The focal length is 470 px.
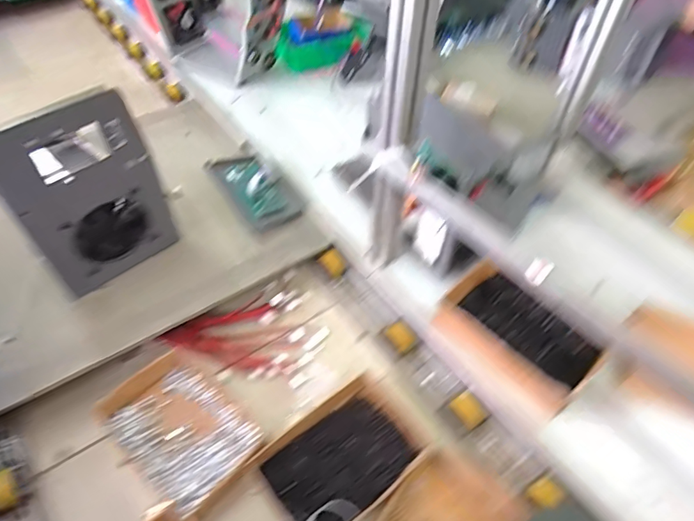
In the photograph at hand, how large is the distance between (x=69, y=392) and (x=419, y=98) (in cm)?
68.9

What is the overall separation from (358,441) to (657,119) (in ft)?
3.153

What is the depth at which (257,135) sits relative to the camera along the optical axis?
43.62 inches

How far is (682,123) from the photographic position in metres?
1.168

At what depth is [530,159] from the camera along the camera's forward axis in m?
0.693

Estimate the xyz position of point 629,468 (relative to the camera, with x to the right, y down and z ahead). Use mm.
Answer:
(371, 274, 628)

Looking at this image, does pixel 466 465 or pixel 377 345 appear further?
pixel 377 345

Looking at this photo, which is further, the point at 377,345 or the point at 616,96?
the point at 616,96

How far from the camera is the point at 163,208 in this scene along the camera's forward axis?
2.613 feet

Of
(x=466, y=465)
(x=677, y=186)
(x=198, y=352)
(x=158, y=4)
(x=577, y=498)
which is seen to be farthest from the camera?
(x=158, y=4)

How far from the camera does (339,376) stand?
773 millimetres

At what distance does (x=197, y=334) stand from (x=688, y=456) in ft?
2.481

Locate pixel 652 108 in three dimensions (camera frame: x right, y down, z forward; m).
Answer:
(0.689, -0.344, 1.077)

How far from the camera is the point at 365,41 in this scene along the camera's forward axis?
120.2 centimetres

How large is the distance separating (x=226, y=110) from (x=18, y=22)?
101.7 cm

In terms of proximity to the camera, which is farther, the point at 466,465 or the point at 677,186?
the point at 677,186

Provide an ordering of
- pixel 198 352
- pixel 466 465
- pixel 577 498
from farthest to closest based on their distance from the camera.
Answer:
1. pixel 198 352
2. pixel 466 465
3. pixel 577 498

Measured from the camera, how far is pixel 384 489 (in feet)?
2.104

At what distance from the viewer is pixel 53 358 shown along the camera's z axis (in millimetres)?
714

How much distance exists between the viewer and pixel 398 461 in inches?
26.42

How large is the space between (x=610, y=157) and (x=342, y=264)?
2.089 ft

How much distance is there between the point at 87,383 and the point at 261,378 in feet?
0.910

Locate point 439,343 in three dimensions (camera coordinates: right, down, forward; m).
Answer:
(0.148, 0.133, 0.762)
